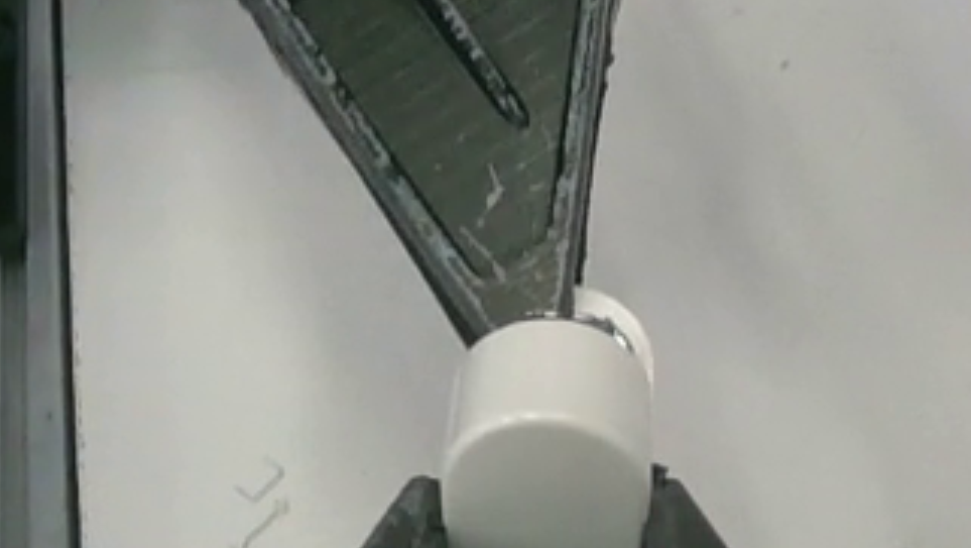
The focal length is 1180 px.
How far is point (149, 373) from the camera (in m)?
0.36
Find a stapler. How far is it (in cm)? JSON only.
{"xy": [552, 434], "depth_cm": 11.5}
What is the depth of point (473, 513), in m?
0.12
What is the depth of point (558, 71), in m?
0.18
